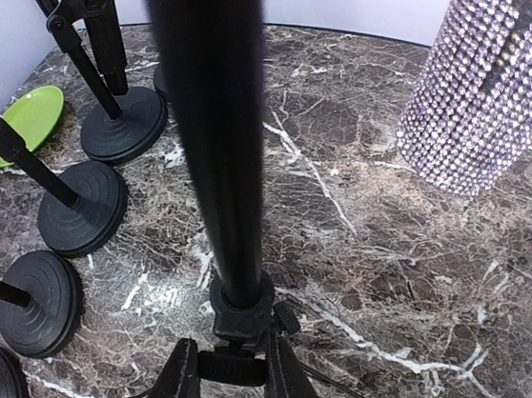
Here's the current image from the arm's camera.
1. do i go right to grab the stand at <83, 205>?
no
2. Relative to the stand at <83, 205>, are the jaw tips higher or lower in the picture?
The jaw tips are lower in the picture.
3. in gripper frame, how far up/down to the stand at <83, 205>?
In the end effector's frame, the vertical correction needed to align with the stand at <83, 205> is 59 millimeters down.
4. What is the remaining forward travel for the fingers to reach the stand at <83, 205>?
The approach-axis offset between the TCP and the stand at <83, 205> is 201 millimeters.
